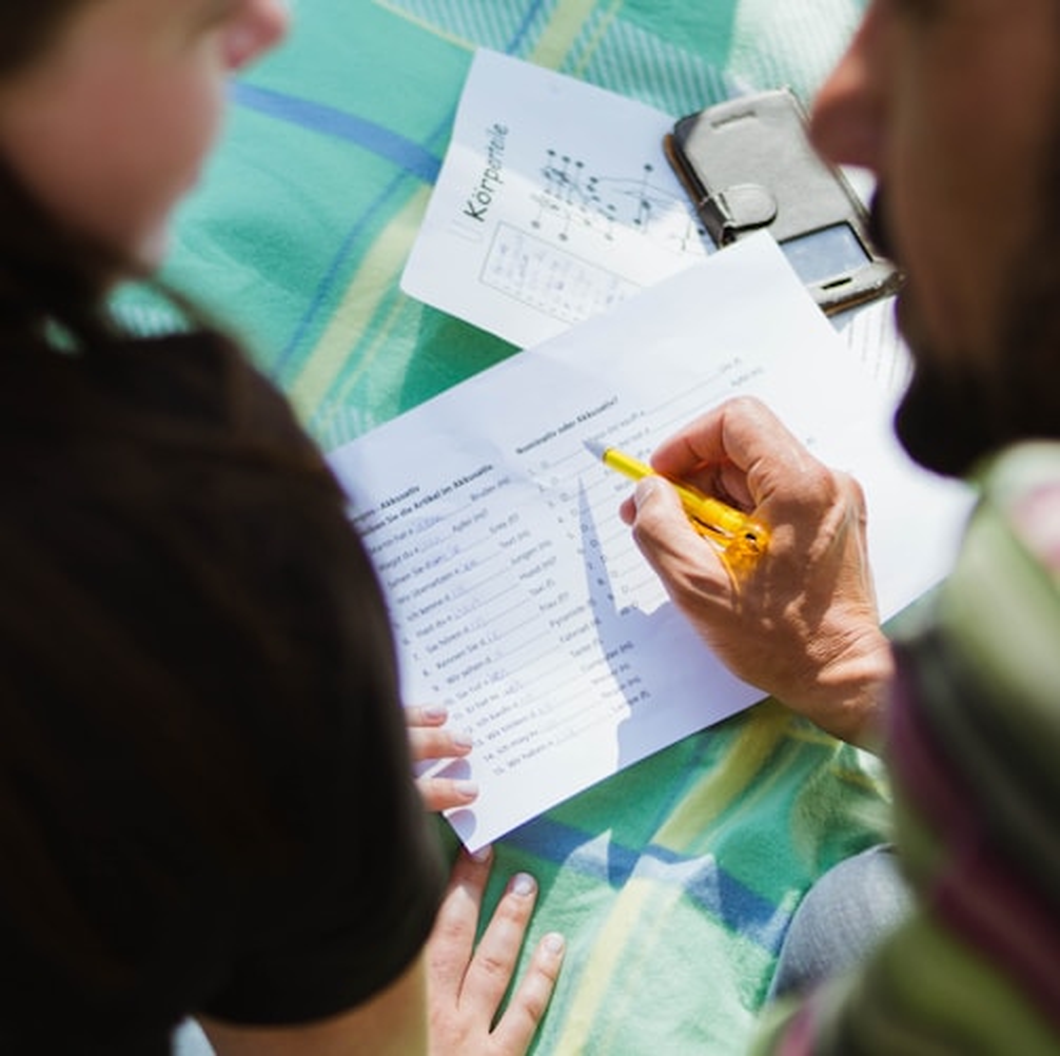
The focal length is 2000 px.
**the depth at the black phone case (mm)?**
1055

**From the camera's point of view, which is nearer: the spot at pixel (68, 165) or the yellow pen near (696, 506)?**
spot at pixel (68, 165)

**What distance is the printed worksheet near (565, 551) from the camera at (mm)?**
991

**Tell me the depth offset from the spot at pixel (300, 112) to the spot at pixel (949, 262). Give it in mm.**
-391

